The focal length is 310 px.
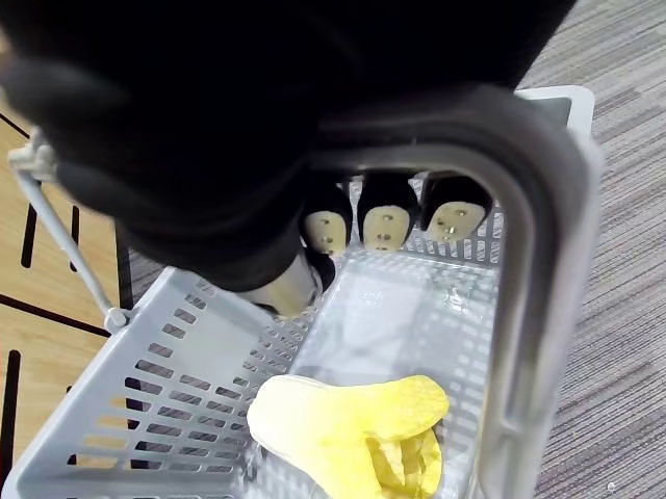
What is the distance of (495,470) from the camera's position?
0.09m

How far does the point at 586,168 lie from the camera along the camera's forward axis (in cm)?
5.2

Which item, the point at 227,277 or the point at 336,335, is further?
the point at 336,335

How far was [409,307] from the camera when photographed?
34.9 centimetres

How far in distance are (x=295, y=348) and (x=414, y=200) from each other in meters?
0.32

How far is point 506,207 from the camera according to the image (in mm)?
62

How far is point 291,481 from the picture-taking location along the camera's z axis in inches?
11.60

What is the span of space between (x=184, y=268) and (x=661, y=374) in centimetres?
72.8

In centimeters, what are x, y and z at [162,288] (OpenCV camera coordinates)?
(-12.6, 2.1, 24.4)

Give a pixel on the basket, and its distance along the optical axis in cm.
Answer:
[156,406], 26.0 cm

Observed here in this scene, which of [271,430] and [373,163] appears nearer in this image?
[373,163]

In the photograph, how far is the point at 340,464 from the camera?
0.26 meters

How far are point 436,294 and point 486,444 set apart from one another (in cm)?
26.3

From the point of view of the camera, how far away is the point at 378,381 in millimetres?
325

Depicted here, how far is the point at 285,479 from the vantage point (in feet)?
0.97

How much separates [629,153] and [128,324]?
3.326 ft

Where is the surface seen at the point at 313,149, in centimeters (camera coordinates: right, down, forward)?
(-0.2, -2.3, 6.6)

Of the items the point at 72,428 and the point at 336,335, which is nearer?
the point at 72,428
